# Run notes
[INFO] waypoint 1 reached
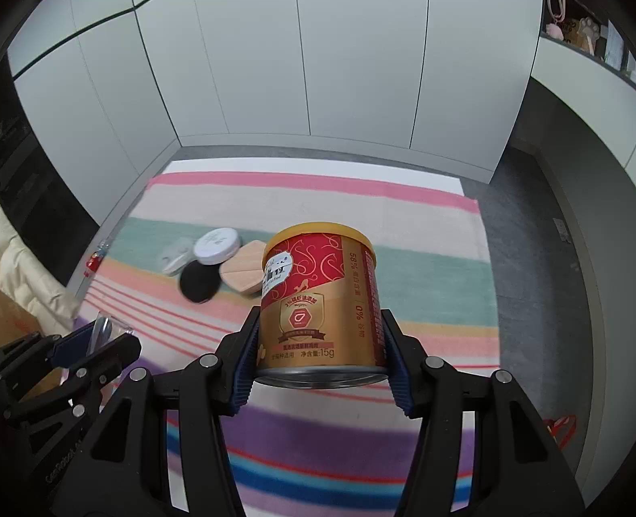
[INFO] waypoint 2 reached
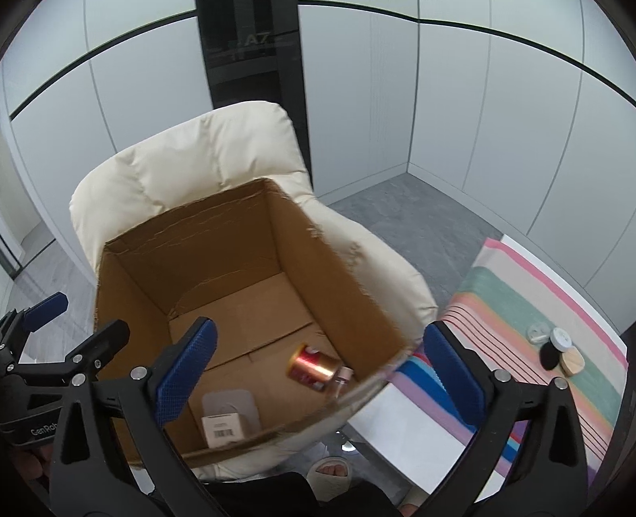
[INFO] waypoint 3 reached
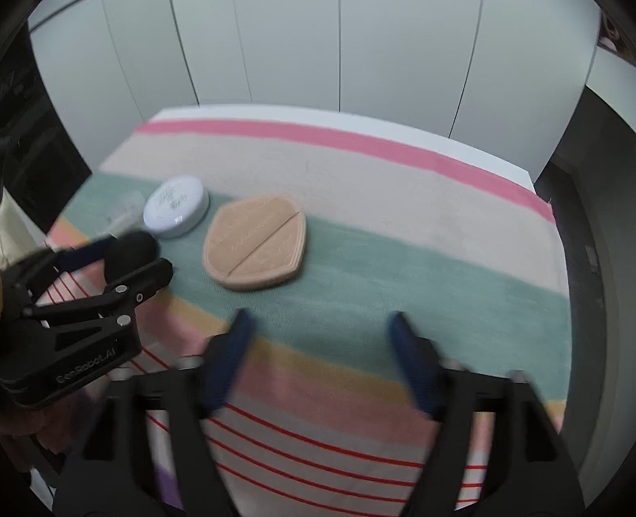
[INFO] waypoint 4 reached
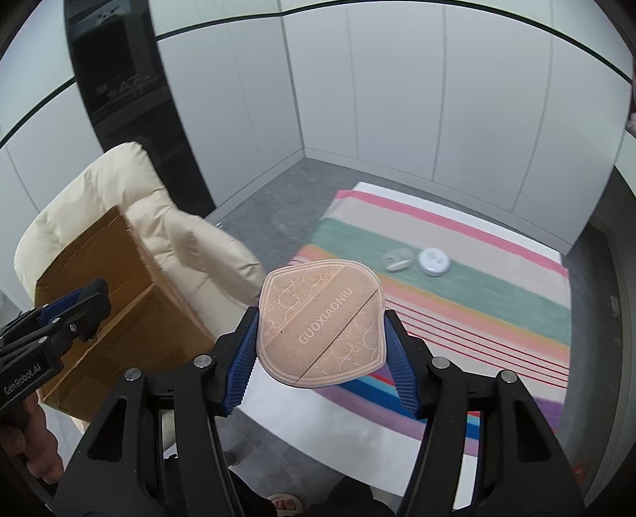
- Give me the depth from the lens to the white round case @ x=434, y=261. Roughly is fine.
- 387 mm.
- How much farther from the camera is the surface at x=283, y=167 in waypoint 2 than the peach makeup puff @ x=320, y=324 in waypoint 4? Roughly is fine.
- 366 mm.
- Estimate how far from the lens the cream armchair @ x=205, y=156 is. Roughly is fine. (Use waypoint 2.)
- 429 mm.
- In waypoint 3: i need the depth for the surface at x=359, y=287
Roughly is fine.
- 139 mm.
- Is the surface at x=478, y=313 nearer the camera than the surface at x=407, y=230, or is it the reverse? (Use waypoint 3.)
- The surface at x=478, y=313.
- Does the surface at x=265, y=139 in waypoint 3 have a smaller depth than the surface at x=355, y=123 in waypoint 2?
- Yes.
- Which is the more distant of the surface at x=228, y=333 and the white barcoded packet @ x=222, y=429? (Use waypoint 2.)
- The surface at x=228, y=333.
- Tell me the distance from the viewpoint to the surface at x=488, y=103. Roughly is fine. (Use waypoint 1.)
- 652 mm.
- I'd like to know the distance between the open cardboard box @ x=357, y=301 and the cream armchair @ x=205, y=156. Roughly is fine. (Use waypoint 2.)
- 410 mm.
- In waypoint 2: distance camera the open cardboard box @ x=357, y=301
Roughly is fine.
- 225 mm.
